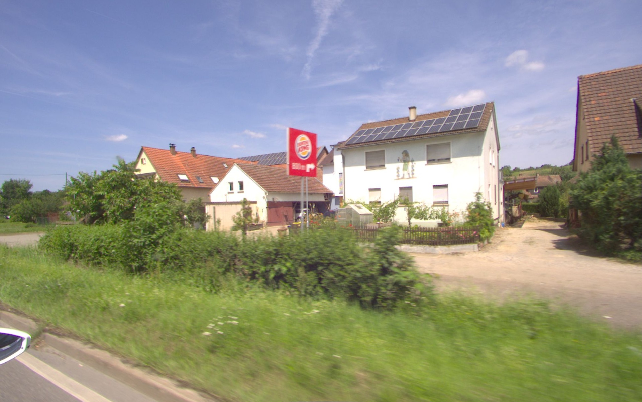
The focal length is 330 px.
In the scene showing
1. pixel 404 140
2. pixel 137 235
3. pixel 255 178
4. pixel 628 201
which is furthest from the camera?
pixel 255 178

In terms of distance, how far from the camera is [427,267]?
12.1 metres

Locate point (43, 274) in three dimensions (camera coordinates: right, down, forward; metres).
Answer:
(-5.49, 1.27, 6.48)

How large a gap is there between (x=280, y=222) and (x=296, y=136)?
27024 millimetres

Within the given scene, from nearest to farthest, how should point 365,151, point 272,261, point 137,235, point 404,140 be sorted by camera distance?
point 272,261
point 137,235
point 404,140
point 365,151

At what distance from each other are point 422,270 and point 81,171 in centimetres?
1420

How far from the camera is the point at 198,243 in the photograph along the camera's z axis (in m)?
8.06

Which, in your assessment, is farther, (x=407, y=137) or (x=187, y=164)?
(x=187, y=164)

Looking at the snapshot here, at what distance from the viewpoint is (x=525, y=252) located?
14.9 metres

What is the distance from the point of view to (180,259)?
866cm

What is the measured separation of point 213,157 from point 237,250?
147 feet

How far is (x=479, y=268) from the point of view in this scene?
1179cm

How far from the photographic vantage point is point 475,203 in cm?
1769

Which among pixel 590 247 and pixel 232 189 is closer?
pixel 590 247

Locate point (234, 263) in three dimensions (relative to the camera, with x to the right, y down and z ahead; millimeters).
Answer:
(-2052, 1262, 7716)

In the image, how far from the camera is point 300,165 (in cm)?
747

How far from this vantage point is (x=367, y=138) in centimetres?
2654

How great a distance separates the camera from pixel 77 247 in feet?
36.7

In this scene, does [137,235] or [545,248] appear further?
[545,248]

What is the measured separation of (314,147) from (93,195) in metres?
10.1

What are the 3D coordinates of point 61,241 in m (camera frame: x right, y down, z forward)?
(-8.92, 1.13, 11.25)

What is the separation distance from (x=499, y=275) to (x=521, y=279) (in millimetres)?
724

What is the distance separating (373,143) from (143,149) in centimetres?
3027
